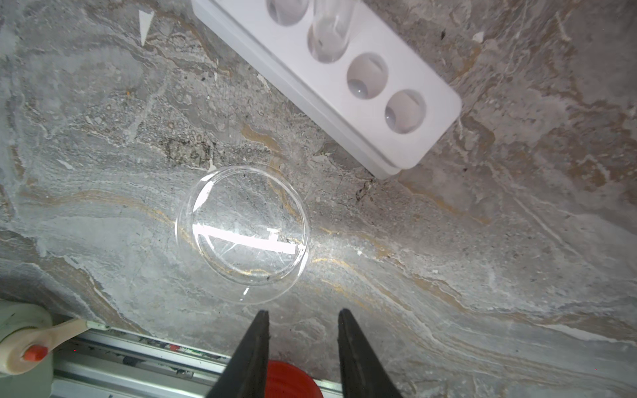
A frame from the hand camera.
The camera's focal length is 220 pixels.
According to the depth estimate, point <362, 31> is 9 centimeters from the camera.
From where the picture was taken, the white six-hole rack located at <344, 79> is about 9 centimeters away.
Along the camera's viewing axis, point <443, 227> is 15 centimeters out.
